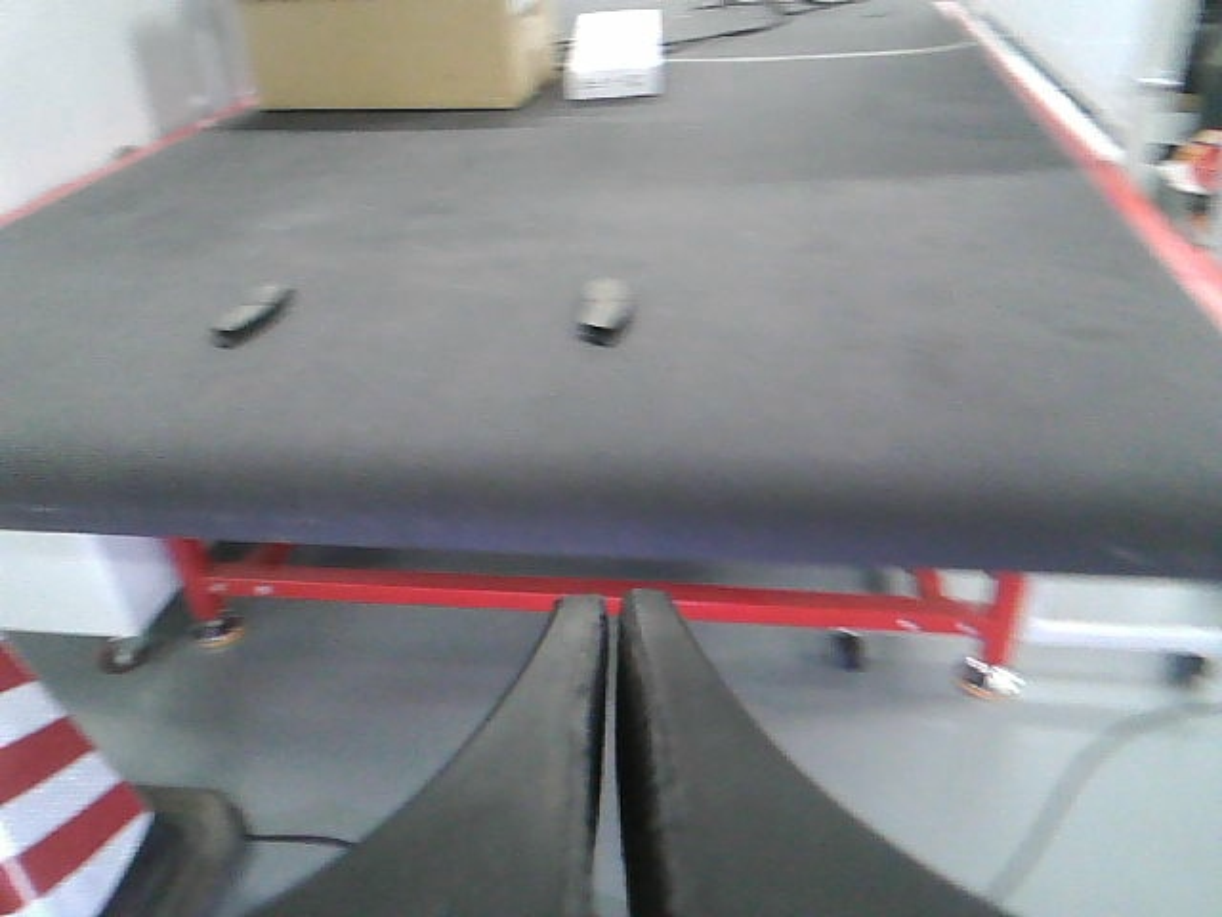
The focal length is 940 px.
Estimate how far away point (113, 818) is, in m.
1.144
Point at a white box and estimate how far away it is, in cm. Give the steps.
Position in the image: (617, 56)
Opposite edges: (569, 54), (663, 54)
Apparent span = 663 - 569 = 94 px
Physical span ~ 16.1 cm
Depth = focal length * physical span / apparent span = 940 * 16.1 / 94 = 161.0 cm
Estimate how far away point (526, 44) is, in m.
1.496
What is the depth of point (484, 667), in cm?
149.8
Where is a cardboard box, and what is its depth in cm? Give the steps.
Position in the image: (319, 52)
Opposite edges: (251, 54), (554, 54)
Apparent span = 554 - 251 = 303 px
Physical span ~ 49.1 cm
Depth = focal length * physical span / apparent span = 940 * 49.1 / 303 = 152.3 cm
